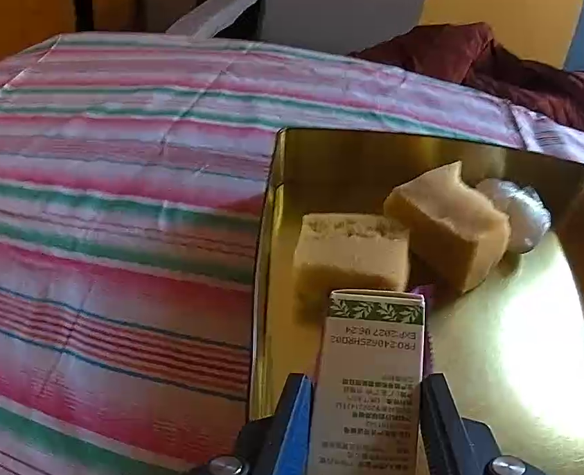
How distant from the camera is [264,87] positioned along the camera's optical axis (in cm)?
45.1

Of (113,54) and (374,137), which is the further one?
(113,54)

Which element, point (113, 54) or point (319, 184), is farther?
point (113, 54)

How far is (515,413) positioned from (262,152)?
283mm

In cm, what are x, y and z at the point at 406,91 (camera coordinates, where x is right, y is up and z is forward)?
(12.8, 17.2, 46.6)

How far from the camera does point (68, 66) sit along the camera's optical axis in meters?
0.508

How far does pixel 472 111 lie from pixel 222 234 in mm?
331

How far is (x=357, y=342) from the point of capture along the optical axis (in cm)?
12.1

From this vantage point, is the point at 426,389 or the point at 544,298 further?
the point at 544,298

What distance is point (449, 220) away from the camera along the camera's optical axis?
0.806 ft

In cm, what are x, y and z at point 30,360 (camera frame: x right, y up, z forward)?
(-16.5, -7.0, 22.0)

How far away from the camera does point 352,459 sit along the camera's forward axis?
10.2cm

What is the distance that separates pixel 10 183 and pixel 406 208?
348mm

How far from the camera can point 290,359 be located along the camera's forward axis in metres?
0.231

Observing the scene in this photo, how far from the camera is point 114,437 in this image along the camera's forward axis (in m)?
0.193

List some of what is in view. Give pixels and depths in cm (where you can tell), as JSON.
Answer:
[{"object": "white wrapped ball", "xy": [517, 215]}, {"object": "small green-and-cream carton", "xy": [372, 412], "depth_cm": 10.8}, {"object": "dark red cloth", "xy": [514, 73], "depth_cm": 58.5}, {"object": "gold tray", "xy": [264, 274]}]

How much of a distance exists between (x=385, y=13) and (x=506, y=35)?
0.292 meters

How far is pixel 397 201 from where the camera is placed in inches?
10.70
